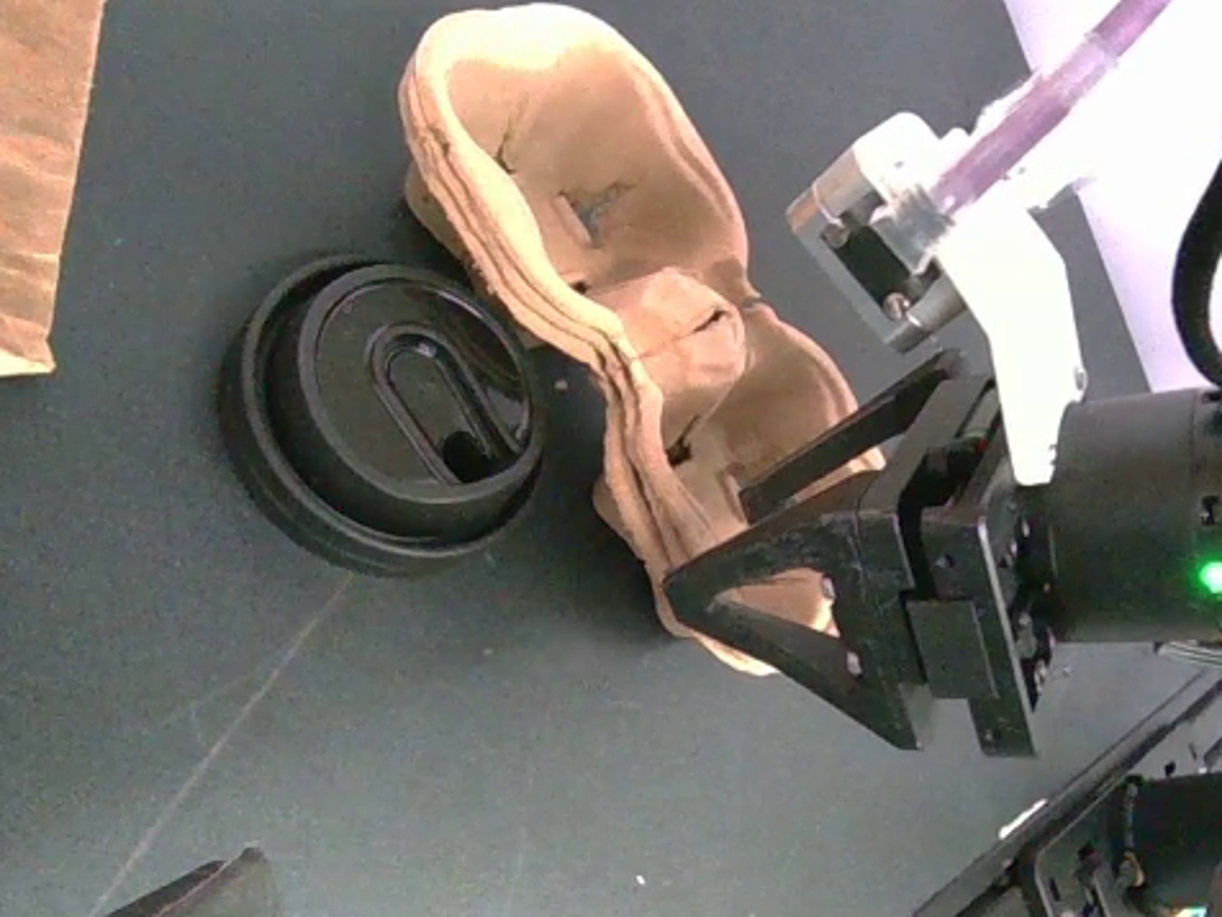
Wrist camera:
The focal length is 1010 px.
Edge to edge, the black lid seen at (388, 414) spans 8.0 cm.
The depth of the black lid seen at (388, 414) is 25.7 cm.
